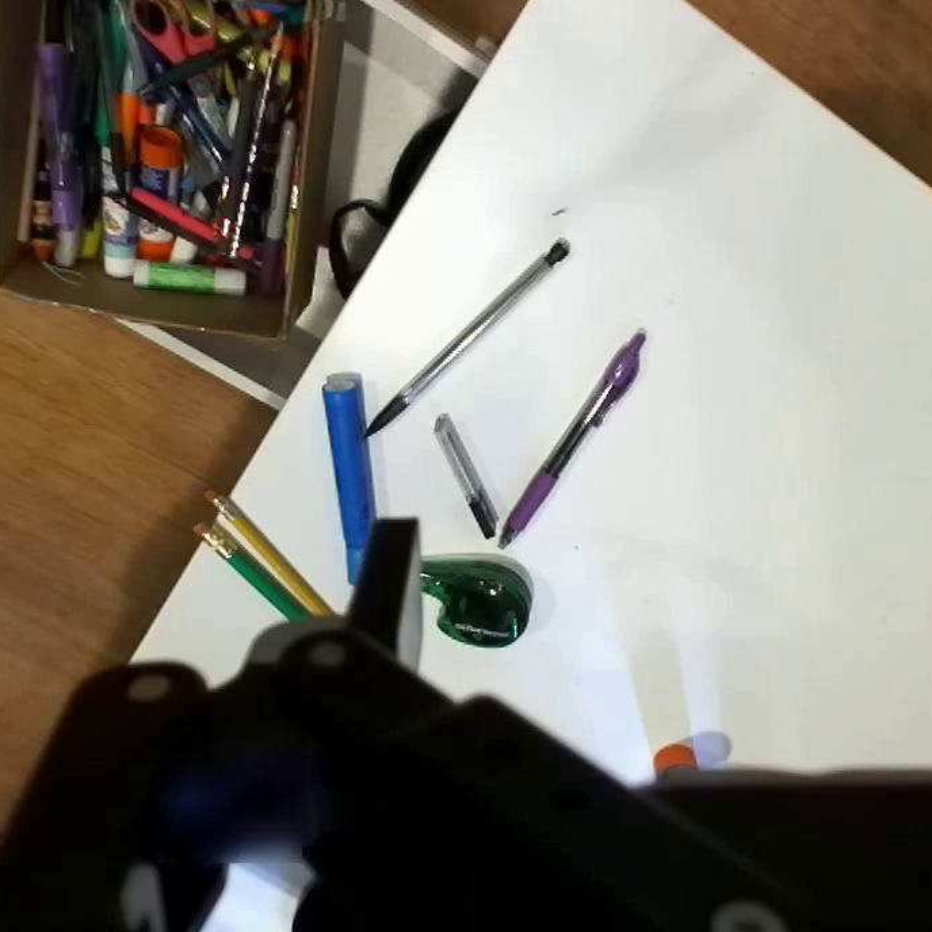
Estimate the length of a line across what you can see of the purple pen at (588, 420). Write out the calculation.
Actual span ≈ 13.7 cm
Edge pixels: (503, 547), (645, 337)
Apparent span = sqrt((645 - 503)^2 + (547 - 337)^2) = 254 px
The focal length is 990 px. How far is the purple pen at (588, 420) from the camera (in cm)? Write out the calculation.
Depth = focal length * actual span / apparent span = 990 * 13.7 / 254 = 53.4 cm
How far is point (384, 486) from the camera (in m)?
0.54
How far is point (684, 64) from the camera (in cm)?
44.8
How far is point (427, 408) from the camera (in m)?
0.52
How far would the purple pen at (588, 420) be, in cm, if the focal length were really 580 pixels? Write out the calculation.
Depth = focal length * actual span / apparent span = 580 * 13.7 / 254 = 31.3 cm
